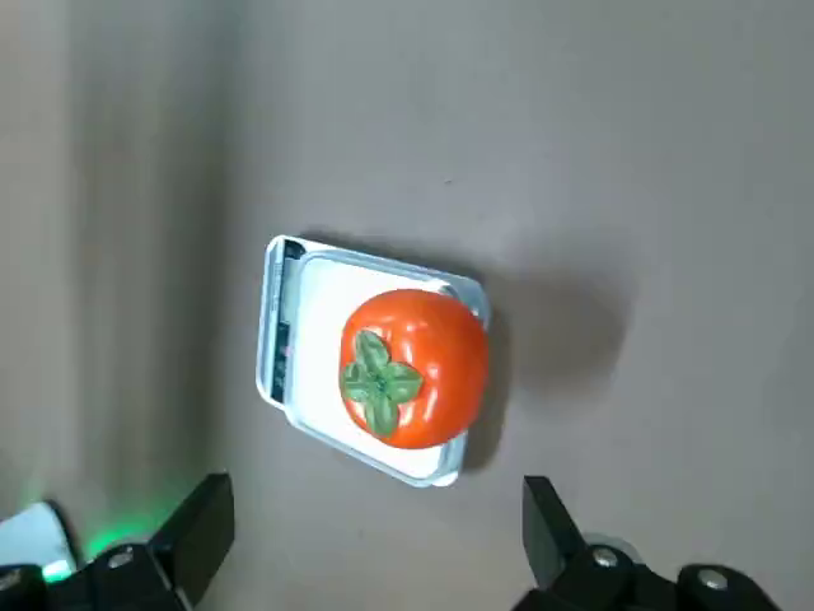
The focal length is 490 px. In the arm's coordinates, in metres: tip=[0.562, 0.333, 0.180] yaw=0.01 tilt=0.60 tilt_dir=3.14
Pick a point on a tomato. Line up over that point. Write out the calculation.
Tomato: pixel (413, 357)
Going straight down, the gripper lands at: (560, 369)
Offset right in the image ~ -0.041 m
Offset up in the image ~ 0.020 m
Image right, in the arm's axes = (cos(yaw), sin(yaw)) = (cos(0.01), sin(0.01)) = (1.000, 0.010)
Image up, in the arm's axes = (-sin(yaw), cos(yaw)) = (-0.010, 1.000)
Move = offset right * image right + offset up * image up = -0.041 * (1.000, 0.010) + 0.020 * (-0.010, 1.000) = (-0.041, 0.020) m
Target = tip + move = (0.562, 0.333) + (-0.041, 0.020) = (0.521, 0.353) m
Length of the move = sqrt((-0.041)**2 + 0.020**2) = 0.046 m
Lined up before the move (within 0.02 m)? 0.046 >= 0.02, so no
